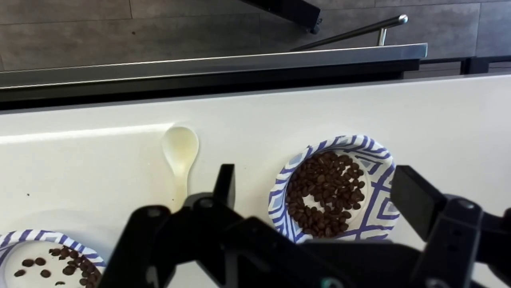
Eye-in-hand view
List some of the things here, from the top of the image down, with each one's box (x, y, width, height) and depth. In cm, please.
1. white plastic spoon: [162, 126, 37, 87], 30.9 cm
2. blue patterned paper bowl: [268, 135, 132, 108], 34.2 cm
3. blue patterned paper bowl: [0, 229, 106, 59], 31.2 cm
4. brown chocolate chip: [63, 266, 13, 10], 32.7 cm

